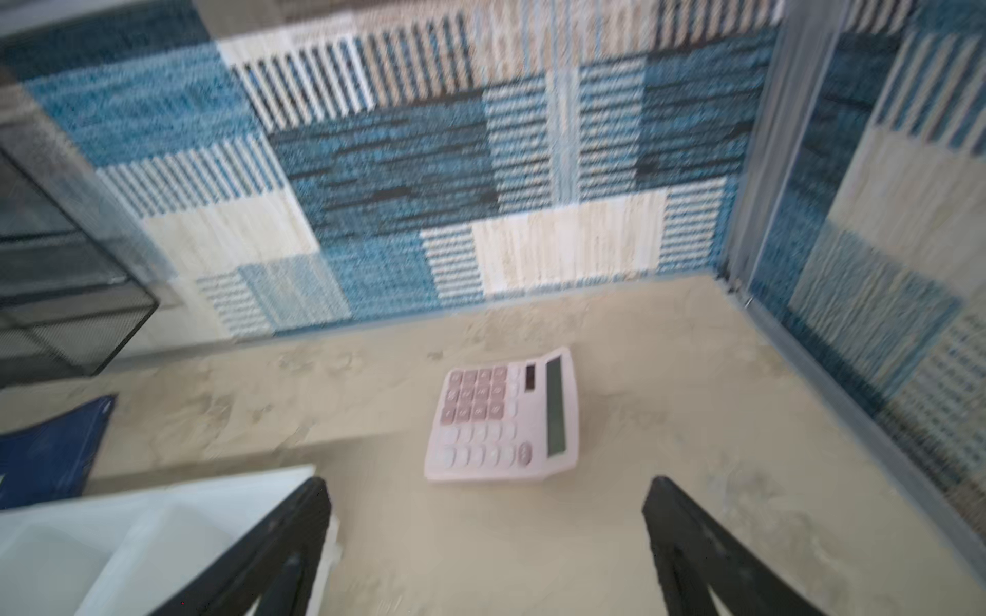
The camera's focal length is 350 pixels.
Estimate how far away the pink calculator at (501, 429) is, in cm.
33.5
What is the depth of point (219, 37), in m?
0.335
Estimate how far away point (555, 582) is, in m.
0.250
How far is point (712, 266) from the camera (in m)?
0.494
